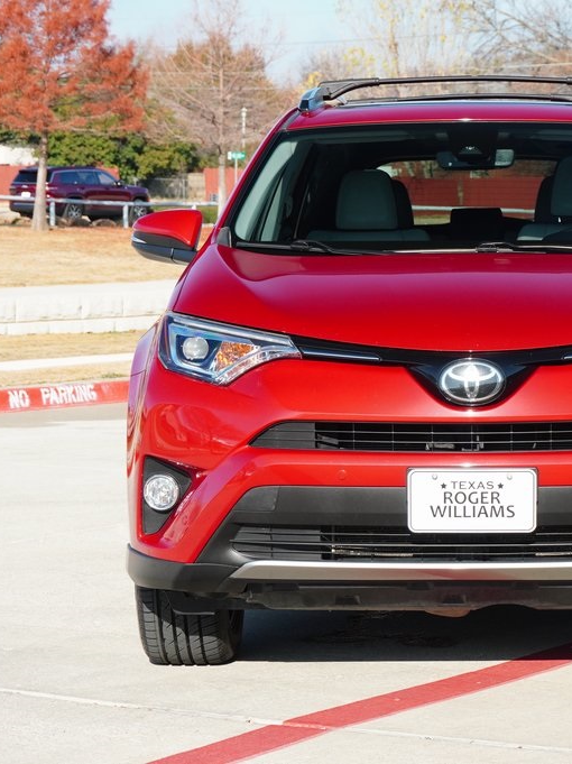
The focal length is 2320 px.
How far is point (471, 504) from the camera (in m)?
5.484
